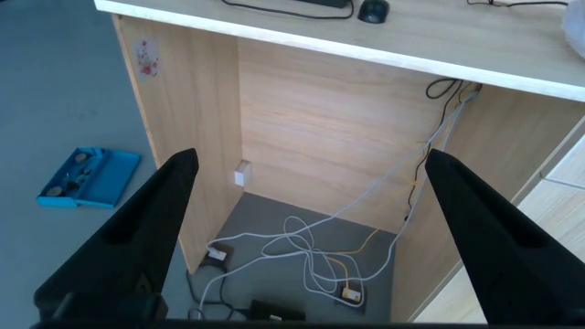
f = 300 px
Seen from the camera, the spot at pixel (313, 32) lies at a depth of forty-seven centimetres.
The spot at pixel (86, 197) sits one hundred thirty centimetres from the camera.
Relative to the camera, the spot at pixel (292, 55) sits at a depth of ninety-seven centimetres.
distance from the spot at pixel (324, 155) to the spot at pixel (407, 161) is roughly thirty-one centimetres
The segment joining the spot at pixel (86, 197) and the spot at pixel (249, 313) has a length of eighty-six centimetres.
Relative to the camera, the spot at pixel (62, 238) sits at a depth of one hundred nineteen centimetres.
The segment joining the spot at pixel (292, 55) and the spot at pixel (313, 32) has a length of fifty-two centimetres.
